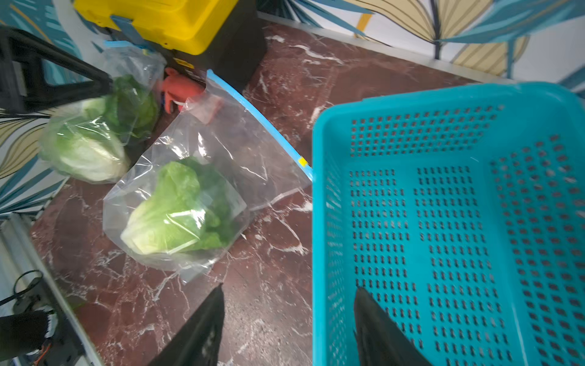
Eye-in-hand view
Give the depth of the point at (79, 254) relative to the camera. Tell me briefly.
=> Maybe 429 mm.
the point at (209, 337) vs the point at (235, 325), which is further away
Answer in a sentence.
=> The point at (235, 325) is further.
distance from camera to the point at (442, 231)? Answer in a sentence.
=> I'd say 286 mm.
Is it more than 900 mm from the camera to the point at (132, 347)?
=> no
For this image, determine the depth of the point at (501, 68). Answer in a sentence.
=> The camera is 342 mm from the point at (501, 68).
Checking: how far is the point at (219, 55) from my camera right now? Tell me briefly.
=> 343 mm or so.
